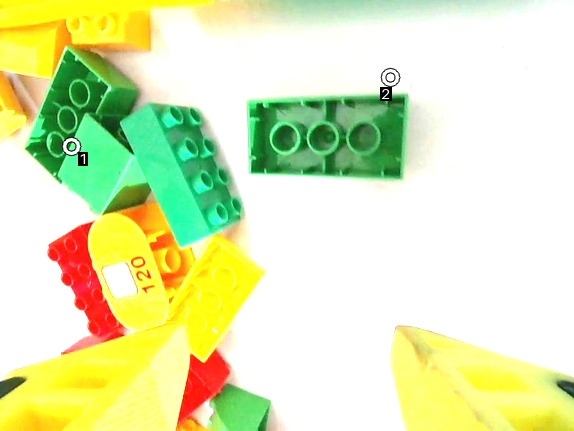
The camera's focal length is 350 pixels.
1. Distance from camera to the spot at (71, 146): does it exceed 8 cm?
Yes.
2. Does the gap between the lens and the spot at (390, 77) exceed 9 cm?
Yes.
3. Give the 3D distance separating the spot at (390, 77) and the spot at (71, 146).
15.1 cm.
